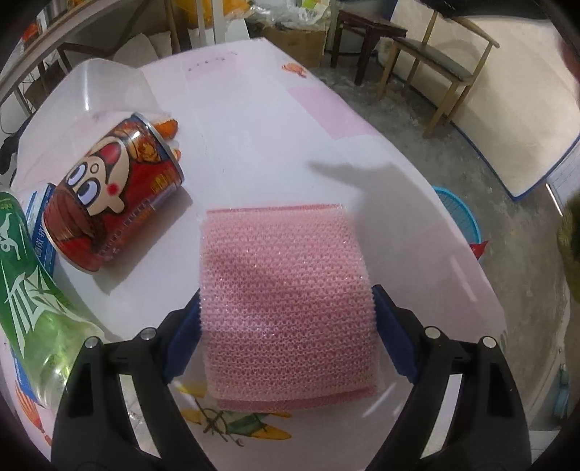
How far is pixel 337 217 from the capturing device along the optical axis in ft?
0.38

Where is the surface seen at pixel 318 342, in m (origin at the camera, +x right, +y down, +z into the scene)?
(0.011, 0.046, 0.085)

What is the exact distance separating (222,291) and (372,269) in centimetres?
9.1

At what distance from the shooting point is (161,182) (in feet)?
0.39

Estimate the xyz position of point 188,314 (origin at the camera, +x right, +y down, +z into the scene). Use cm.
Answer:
(-4.3, 3.5, 8.2)

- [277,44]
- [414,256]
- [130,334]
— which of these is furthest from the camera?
[277,44]

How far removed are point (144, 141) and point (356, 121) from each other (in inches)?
7.49

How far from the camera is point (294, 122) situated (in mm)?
188

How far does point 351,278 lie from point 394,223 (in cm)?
7.4

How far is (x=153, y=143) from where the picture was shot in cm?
10.4

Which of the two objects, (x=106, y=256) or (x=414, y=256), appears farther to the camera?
(x=414, y=256)

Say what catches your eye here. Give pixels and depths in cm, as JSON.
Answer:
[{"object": "table", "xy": [254, 120], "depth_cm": 18.7}]

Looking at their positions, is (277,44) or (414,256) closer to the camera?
(414,256)

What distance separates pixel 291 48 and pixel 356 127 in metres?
1.22

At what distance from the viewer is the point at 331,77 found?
1.09 meters

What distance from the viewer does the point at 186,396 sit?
9.3cm

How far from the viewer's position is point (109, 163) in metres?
0.09

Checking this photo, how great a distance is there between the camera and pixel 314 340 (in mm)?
85
